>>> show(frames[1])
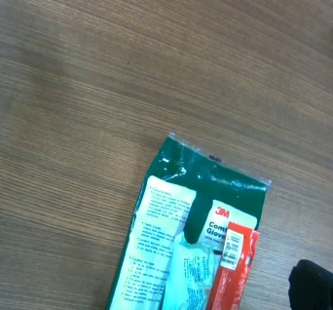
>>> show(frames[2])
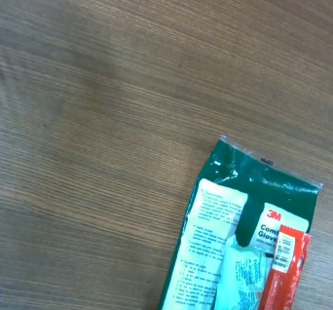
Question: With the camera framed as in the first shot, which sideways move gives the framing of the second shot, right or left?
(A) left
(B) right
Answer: (A)

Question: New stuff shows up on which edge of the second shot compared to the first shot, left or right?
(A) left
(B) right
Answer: (A)

